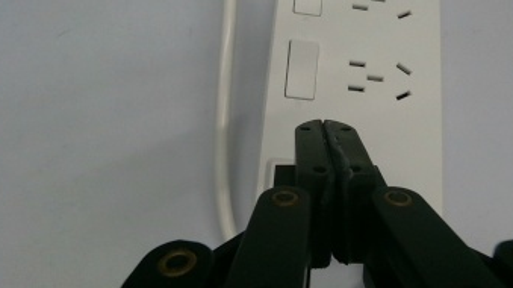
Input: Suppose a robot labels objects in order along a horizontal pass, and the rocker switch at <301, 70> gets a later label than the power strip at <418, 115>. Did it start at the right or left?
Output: Right.
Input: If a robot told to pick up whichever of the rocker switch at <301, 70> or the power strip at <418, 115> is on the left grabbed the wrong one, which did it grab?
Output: The power strip.
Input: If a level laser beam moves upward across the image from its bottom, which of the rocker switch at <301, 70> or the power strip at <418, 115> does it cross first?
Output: The power strip.
